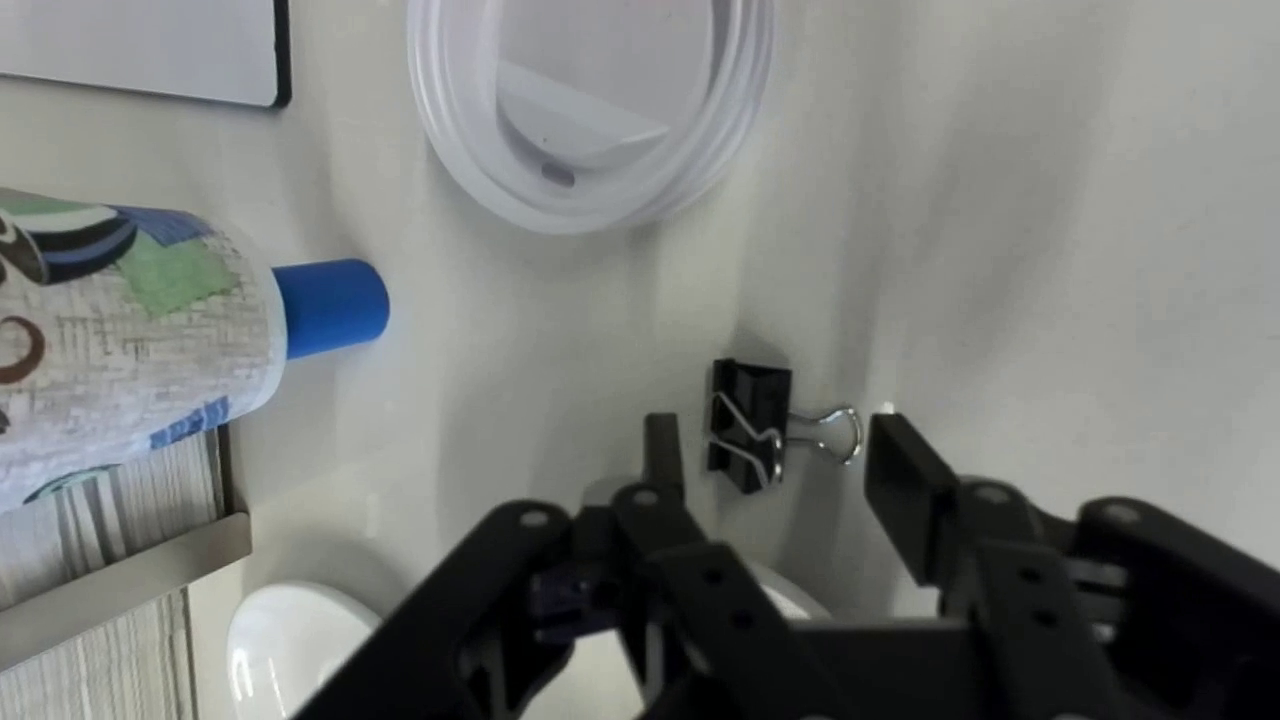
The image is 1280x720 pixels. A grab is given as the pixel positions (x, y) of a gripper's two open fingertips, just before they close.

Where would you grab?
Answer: [[745, 542], [770, 297]]

